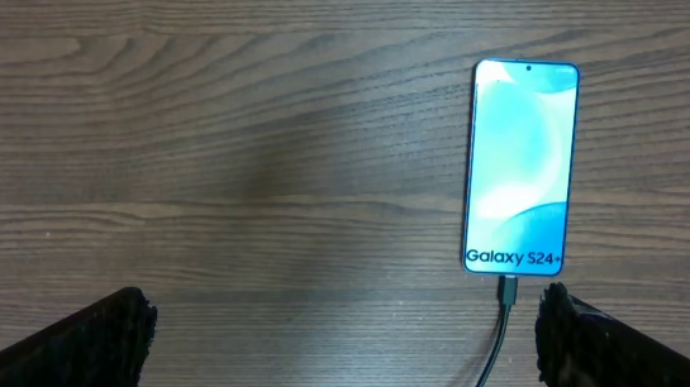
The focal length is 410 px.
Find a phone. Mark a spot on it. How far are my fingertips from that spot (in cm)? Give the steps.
Where the fingertips would meet: pixel (346, 311), depth: about 9.5 cm
Phone: pixel (524, 90), depth: about 29.5 cm
Ahead = object depth - fingertip depth = 29.5 - 9.5 = 20.0 cm
Right of the fingertips: about 12.6 cm
Down from the fingertips: about -8.9 cm
Straight-line distance = sqrt(ahead^2 + right^2 + down^2) = sqrt(20.0^2 + 12.6^2 + (-8.9)^2) = 25.3 cm
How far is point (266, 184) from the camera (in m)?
0.308
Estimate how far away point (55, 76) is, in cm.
30.1
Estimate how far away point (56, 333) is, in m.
0.070
